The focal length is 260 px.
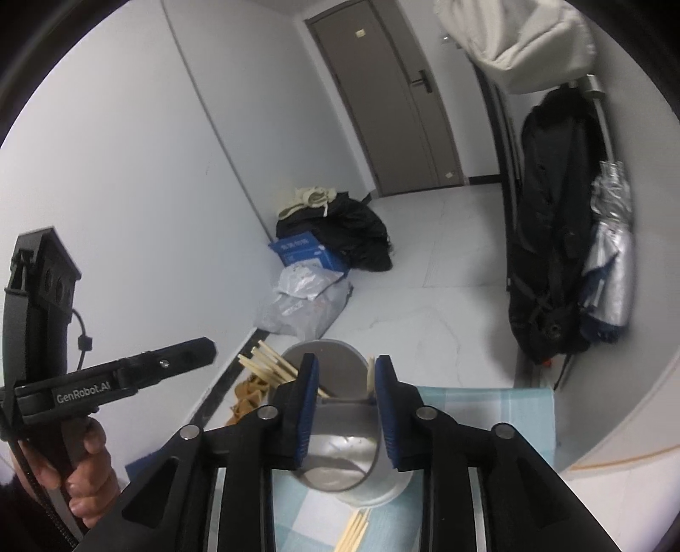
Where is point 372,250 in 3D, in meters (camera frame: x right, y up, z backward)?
(0.129, 0.222, -1.320)

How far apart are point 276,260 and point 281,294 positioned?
0.193 meters

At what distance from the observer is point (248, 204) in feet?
4.064

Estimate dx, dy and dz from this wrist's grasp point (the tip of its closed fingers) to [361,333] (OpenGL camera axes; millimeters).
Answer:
(59, -132, -971)

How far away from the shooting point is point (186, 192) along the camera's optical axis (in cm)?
92.5

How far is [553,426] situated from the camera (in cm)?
20.7

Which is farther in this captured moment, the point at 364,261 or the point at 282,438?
the point at 364,261

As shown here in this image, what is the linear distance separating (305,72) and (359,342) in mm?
2144

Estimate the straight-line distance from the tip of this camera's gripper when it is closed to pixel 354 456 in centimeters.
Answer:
11.7

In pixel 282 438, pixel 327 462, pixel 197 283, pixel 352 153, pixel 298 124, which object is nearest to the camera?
pixel 282 438

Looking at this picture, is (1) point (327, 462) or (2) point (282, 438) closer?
(2) point (282, 438)

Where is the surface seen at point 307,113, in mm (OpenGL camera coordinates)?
(-302, 1375, -1633)

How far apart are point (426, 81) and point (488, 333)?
2.009 m

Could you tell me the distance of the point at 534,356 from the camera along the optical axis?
36.9 cm

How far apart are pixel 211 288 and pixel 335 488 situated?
1.082 metres

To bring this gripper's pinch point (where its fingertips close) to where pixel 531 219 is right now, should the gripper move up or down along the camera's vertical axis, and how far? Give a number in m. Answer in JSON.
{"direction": "up", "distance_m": 0.132}

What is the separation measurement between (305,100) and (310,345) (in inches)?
82.45

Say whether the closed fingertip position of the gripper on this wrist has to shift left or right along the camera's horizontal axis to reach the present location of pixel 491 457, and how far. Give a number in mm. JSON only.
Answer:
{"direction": "right", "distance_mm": 41}

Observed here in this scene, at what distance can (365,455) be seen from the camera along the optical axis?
187 mm

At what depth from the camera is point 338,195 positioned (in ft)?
4.407

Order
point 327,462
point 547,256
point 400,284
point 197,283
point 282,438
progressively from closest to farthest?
point 282,438 → point 327,462 → point 547,256 → point 197,283 → point 400,284

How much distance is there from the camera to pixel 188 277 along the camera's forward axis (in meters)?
0.964

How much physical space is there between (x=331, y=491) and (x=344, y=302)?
1.098 meters

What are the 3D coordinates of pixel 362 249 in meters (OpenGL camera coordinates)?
(0.080, 0.222, -1.304)

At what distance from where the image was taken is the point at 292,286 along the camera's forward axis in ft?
4.231

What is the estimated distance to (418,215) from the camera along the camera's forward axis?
72.52 inches

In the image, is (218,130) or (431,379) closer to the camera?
(431,379)
